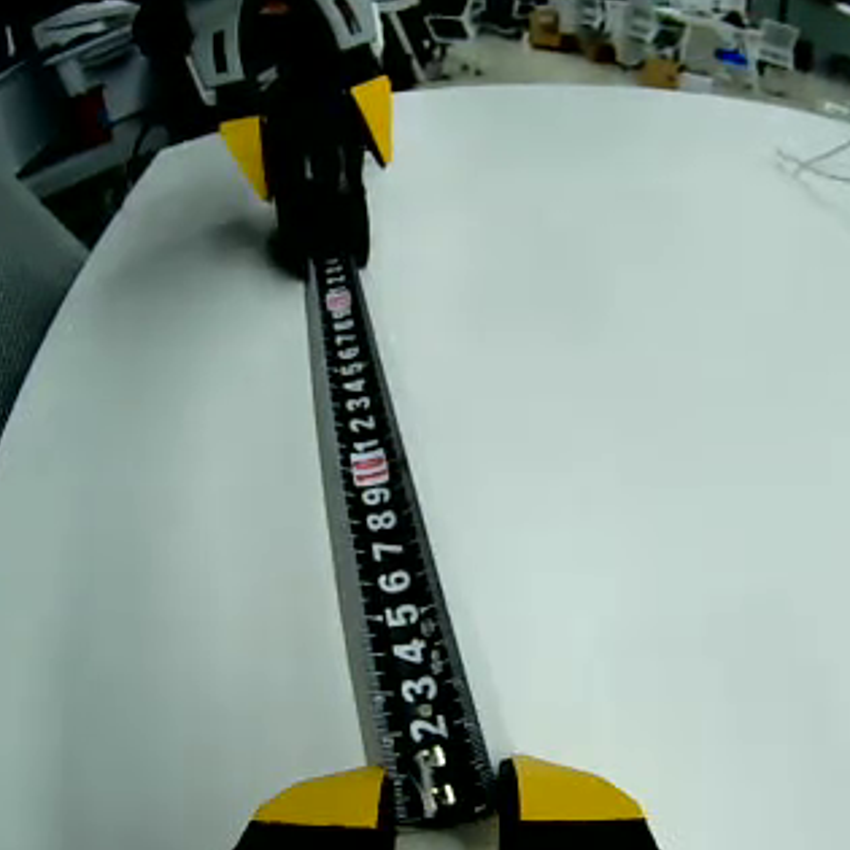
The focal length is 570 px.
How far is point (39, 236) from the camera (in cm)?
31.5
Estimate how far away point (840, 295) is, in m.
0.237
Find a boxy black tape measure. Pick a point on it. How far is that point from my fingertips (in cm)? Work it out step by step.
Where the fingertips would meet: at (465, 745), depth ≈ 12.5 cm
Boxy black tape measure: at (408, 673), depth ≈ 13.4 cm
Forward = object depth - fingertip depth = 13.4 - 12.5 = 0.9 cm
Right of the fingertips ≈ -1.4 cm
Down from the fingertips ≈ -1.6 cm
Straight-line distance = √(forward² + right² + down²) = √(0.9² + (-1.4)² + (-1.6)²) = 2.3 cm
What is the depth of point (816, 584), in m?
0.146
